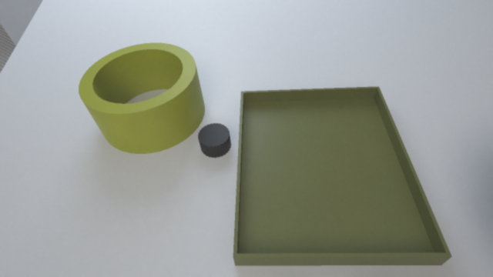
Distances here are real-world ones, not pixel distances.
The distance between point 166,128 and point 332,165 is 0.137 m.
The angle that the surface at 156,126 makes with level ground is 90 degrees.
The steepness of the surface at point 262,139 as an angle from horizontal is 0 degrees.
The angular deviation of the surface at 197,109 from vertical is 0 degrees.
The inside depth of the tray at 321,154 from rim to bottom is 0.012 m.
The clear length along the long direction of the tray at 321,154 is 0.151 m.
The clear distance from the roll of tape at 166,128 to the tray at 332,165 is 0.036 m.
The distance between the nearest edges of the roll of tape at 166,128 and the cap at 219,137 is 0.014 m.
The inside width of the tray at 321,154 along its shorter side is 0.123 m.
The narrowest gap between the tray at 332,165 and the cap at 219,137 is 0.008 m.
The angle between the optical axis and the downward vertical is 42 degrees.
